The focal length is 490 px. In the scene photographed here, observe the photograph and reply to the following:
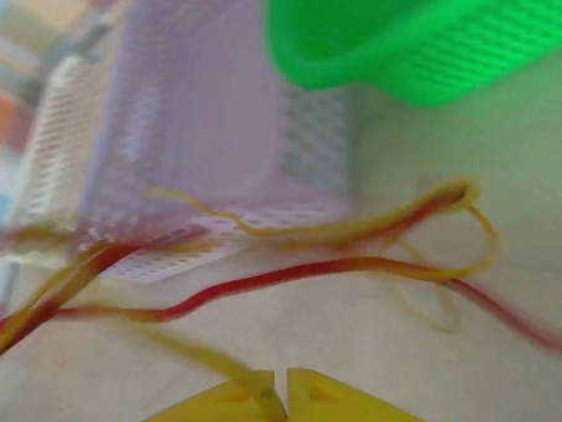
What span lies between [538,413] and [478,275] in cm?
6.7

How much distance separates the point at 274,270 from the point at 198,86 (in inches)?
10.78

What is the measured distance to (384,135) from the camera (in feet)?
1.069

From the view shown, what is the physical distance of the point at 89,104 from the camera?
0.720m

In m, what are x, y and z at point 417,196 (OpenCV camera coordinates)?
(0.080, -0.009, 0.291)

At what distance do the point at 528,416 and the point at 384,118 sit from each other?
196 millimetres

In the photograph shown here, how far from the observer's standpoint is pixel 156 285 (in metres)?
0.454

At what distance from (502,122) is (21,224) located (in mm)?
552

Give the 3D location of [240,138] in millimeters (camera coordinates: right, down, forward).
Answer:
(-37, -65, 443)

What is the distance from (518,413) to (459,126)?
0.512 feet

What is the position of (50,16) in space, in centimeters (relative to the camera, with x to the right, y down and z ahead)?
(-35.3, -29.7, 74.5)

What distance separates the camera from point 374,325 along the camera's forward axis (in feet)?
0.915

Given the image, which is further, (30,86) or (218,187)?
(30,86)

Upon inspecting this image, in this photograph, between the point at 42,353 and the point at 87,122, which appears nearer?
the point at 42,353

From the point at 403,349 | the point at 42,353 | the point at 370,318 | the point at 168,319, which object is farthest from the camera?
the point at 42,353

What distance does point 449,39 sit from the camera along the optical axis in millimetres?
224

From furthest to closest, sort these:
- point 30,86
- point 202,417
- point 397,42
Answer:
point 30,86 > point 397,42 > point 202,417

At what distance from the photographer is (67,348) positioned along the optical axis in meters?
0.536

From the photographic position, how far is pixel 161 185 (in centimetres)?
50.5

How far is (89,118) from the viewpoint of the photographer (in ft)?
2.341

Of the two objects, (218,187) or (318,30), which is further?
(218,187)

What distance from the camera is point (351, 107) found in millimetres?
355

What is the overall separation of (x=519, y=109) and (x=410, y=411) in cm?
16.8
